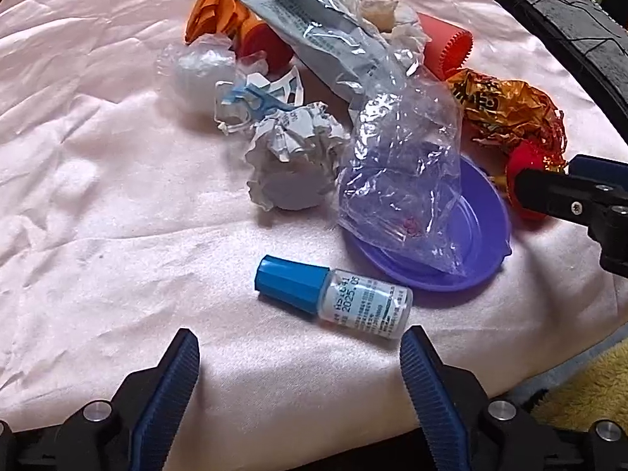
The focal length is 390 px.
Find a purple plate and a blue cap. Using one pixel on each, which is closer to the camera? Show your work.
Purple plate: pixel (479, 220), depth ≈ 16.5 cm
Blue cap: pixel (296, 283), depth ≈ 13.8 cm
Compare the depths: 13.8 < 16.5
Answer: blue cap
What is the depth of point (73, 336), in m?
0.130
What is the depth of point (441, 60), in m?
0.206
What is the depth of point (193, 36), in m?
0.214
